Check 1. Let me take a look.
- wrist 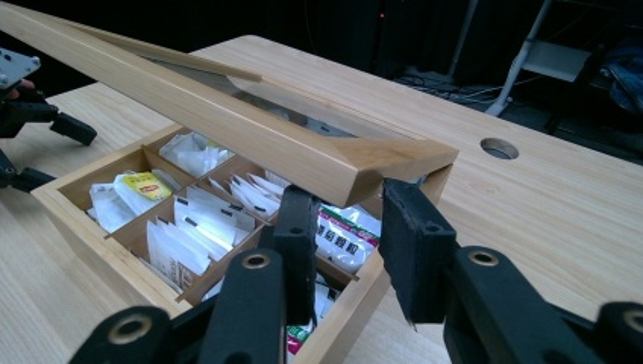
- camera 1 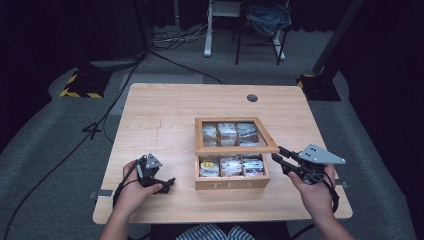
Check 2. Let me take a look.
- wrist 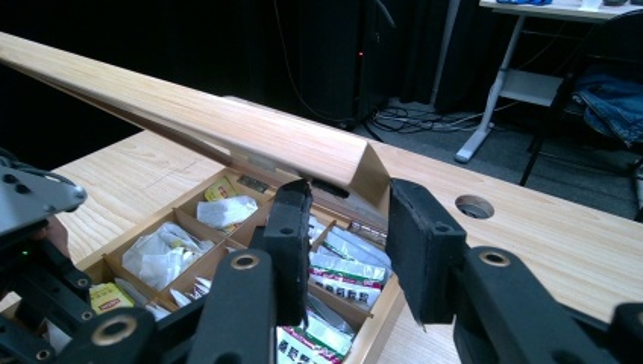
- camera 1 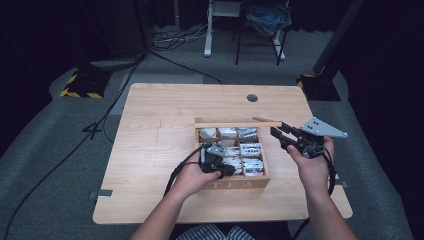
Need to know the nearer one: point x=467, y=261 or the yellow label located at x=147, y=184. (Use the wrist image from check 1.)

point x=467, y=261

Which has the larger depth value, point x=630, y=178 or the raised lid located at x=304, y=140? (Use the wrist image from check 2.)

point x=630, y=178

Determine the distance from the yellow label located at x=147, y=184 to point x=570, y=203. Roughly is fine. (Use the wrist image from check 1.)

426 mm

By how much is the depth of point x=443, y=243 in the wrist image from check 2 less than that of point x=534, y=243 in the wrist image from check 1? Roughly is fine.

246 mm

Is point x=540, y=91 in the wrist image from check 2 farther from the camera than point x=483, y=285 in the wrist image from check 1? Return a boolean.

true

